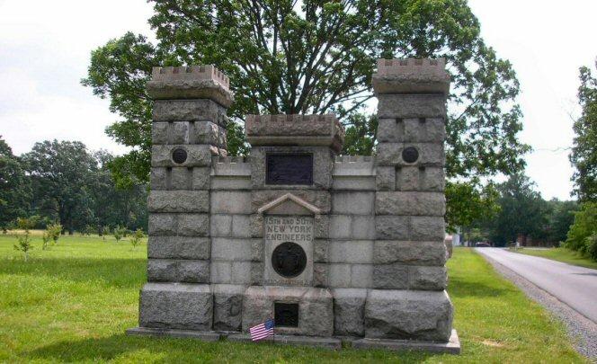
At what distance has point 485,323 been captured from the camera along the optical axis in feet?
38.7

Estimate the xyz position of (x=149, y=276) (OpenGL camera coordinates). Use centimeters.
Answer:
(-236, -150, -957)

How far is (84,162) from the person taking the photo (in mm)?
79688

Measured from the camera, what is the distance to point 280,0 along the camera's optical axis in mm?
20672

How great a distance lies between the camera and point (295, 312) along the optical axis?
358 inches

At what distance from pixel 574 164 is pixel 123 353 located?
2942cm

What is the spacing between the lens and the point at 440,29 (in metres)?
20.1

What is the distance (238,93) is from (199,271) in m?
12.3

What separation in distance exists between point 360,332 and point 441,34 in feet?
46.6

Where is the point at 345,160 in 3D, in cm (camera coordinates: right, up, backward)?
(73, 33, -932)

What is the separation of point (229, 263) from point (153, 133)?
243cm

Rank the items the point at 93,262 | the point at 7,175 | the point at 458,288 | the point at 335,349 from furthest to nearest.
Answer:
the point at 7,175, the point at 93,262, the point at 458,288, the point at 335,349

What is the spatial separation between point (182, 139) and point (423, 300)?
14.7 feet

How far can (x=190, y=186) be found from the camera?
9.62m

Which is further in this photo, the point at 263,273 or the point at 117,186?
the point at 117,186

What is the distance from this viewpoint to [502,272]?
93.2 ft

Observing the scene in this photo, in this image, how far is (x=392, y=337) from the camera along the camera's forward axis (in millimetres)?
8812

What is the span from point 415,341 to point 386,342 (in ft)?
1.43

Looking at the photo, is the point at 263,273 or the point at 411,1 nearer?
the point at 263,273

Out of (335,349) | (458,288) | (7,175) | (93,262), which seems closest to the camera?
(335,349)

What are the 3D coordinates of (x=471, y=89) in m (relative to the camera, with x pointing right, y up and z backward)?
(6.23, 3.33, -21.70)

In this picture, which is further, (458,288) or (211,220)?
(458,288)

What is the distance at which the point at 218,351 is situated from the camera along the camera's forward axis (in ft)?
27.1
